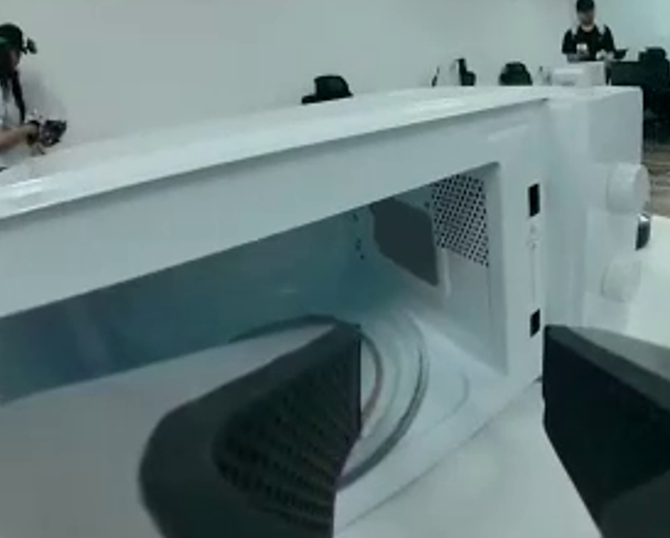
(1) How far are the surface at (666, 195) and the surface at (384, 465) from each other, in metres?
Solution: Approximately 2.835 m.
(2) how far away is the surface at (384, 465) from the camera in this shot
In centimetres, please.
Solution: Approximately 25.2 cm.
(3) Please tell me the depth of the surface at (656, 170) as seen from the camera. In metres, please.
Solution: Approximately 2.258 m.
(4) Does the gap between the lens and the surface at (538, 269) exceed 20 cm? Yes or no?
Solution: Yes.
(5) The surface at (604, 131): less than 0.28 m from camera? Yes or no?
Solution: Yes.
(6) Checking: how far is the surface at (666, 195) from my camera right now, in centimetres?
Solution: Approximately 189.3 cm.
